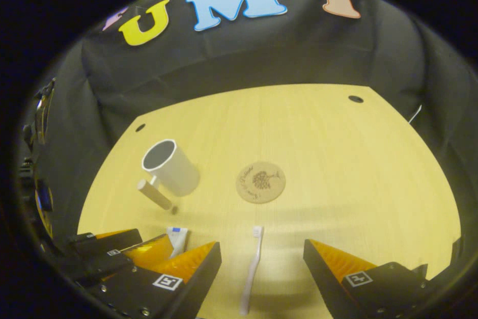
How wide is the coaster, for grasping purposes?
about 0.095 m

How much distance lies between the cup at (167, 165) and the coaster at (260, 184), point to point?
about 0.172 m

